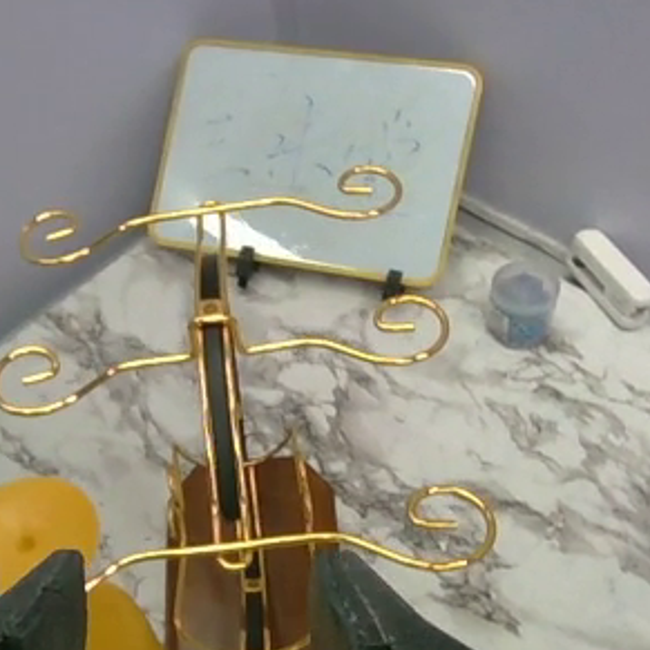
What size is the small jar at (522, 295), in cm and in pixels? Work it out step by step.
Physical size ≈ 7.4 cm
Endpoints: (510, 347), (530, 267)
Apparent size = √((530 − 510)² + (347 − 267)²) = 82 px
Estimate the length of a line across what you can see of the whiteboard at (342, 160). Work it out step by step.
Physical size ≈ 29.6 cm
Endpoints: (168, 133), (462, 179)
Apparent size = √((462 − 168)² + (179 − 133)²) = 298 px
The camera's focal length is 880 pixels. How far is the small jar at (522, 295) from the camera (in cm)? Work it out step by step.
Distance from the camera = focal length × physical size / apparent size = 880 × 7.4 / 82 = 79.4 cm
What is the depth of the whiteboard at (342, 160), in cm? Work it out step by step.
Distance from the camera = focal length × physical size / apparent size = 880 × 29.6 / 298 = 87.4 cm
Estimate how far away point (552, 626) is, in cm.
65.5
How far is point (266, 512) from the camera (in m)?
0.715
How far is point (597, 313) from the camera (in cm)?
81.5
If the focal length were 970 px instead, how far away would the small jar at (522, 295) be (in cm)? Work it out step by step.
Distance from the camera = focal length × physical size / apparent size = 970 × 7.4 / 82 = 87.5 cm
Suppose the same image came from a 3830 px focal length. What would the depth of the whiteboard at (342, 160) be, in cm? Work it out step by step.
Distance from the camera = focal length × physical size / apparent size = 3830 × 29.6 / 298 = 380.4 cm
